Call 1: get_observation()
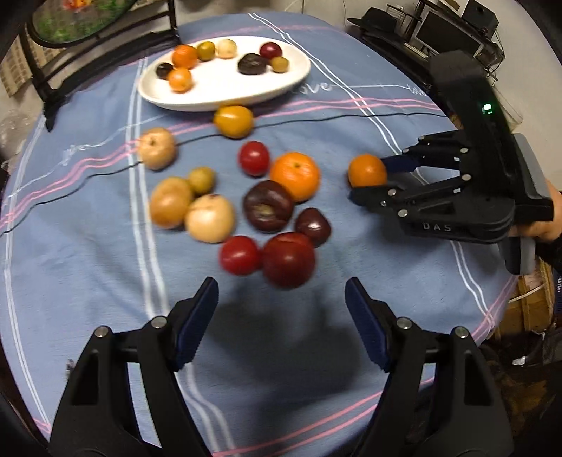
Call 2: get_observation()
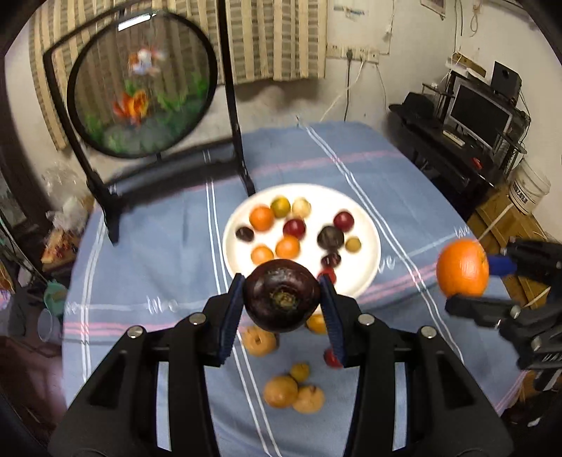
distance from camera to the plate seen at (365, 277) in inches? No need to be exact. 12
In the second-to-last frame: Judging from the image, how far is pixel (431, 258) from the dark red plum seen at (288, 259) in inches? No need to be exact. 6
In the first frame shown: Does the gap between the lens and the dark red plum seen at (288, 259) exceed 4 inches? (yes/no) Yes.
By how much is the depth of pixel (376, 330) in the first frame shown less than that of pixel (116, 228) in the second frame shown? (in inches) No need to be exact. 13
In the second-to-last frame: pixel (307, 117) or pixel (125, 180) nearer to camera pixel (125, 180)
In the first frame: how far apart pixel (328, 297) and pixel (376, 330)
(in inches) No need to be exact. 4
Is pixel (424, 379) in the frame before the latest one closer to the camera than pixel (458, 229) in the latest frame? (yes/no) Yes.
